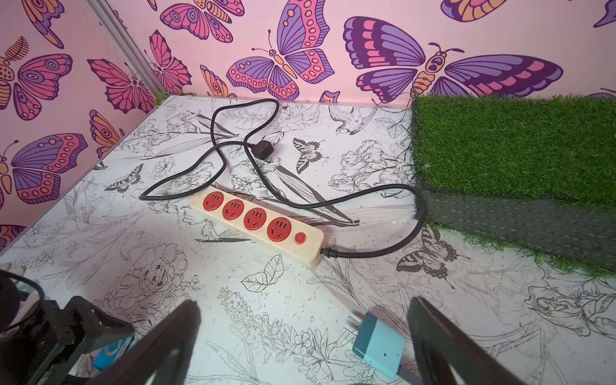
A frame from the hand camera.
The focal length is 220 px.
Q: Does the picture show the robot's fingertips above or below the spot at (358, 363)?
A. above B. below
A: A
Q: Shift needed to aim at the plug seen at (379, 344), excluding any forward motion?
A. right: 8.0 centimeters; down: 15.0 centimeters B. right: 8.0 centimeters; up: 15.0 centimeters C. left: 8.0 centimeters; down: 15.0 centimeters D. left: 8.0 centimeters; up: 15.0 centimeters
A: A
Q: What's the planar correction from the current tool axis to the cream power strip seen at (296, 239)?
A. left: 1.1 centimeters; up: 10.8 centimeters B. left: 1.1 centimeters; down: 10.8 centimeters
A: B
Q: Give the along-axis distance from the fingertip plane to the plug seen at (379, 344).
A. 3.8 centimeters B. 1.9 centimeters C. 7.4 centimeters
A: C
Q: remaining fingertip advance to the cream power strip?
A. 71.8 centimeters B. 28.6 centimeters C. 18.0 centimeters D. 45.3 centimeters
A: C
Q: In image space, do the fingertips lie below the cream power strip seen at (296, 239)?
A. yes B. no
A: A
